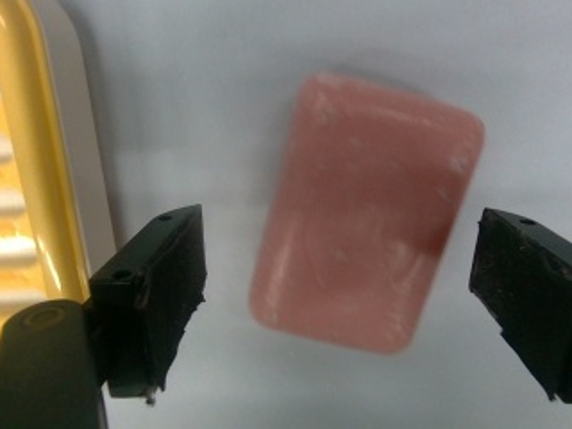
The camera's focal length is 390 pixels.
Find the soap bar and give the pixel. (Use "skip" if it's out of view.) (367,211)
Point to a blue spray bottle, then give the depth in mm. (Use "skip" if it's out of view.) skip
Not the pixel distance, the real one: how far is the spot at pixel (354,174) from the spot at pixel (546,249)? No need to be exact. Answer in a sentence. My estimate is 47 millimetres.
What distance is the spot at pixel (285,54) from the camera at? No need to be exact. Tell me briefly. 123 millimetres or so.
